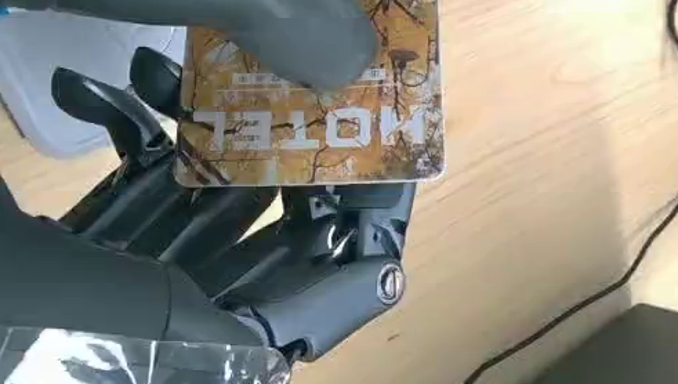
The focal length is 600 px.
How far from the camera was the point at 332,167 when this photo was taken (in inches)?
4.72

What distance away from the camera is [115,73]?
0.24 metres

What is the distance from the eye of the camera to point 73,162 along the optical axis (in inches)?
10.01

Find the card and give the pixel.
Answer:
[312, 131]

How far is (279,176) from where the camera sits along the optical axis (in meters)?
0.12

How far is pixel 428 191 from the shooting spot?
369 mm

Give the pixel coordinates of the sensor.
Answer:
[50, 83]
